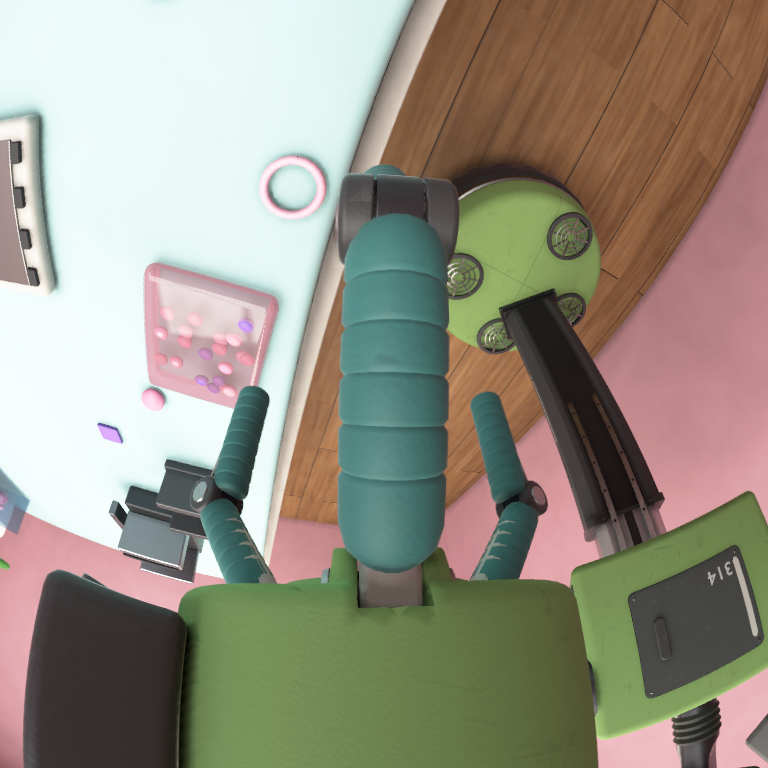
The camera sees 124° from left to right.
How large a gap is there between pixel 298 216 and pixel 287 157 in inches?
2.10

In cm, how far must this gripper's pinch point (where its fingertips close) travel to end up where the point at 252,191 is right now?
22.7

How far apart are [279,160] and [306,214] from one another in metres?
0.053

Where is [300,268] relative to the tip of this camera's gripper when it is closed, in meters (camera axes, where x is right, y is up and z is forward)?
(-0.075, 0.095, 0.189)

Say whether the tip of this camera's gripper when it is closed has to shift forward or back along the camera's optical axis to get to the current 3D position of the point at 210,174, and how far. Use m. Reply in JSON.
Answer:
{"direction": "forward", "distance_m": 0.114}

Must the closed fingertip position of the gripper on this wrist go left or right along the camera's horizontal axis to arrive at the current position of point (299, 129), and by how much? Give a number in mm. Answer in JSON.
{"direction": "left", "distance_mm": 63}

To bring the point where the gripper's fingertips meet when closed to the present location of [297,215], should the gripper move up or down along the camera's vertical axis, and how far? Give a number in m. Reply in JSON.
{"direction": "up", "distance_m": 0.128}

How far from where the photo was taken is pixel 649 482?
49.6 cm

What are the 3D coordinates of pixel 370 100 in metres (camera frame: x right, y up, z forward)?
(-0.011, 0.222, 0.217)

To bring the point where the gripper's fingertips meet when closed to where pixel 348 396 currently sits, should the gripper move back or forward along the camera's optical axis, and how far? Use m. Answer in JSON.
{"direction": "back", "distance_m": 0.089}

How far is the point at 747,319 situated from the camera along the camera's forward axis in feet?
2.272

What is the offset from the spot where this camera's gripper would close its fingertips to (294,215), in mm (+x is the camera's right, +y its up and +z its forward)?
(-72, 129, 143)

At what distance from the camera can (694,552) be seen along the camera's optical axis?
26.5 centimetres

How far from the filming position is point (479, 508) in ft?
6.694

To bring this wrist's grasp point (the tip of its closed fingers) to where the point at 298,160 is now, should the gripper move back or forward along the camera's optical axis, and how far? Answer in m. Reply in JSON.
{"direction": "forward", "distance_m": 0.109}

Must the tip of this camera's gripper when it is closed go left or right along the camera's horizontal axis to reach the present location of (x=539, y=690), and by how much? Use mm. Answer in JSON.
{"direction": "right", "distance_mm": 23}

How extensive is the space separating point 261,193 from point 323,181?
0.054 meters

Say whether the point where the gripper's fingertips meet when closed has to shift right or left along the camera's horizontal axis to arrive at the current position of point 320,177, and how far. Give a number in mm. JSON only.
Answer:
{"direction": "left", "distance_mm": 48}

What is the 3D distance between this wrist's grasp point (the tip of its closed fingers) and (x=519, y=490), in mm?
75

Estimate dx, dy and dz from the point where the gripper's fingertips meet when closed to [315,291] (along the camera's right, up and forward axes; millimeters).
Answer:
(-74, 90, 259)
